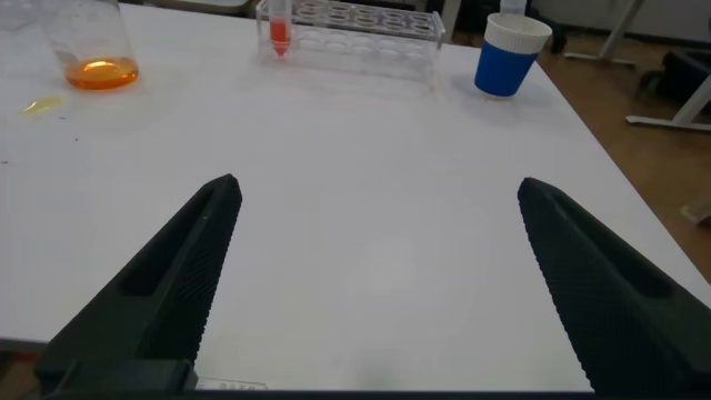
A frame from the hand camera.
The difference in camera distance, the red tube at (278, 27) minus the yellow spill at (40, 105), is 91 millimeters.
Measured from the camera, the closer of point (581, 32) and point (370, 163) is point (370, 163).
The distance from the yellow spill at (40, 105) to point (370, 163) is 358 millimeters.
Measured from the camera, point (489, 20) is 445 millimeters away.
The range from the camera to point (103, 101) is 397 millimeters.
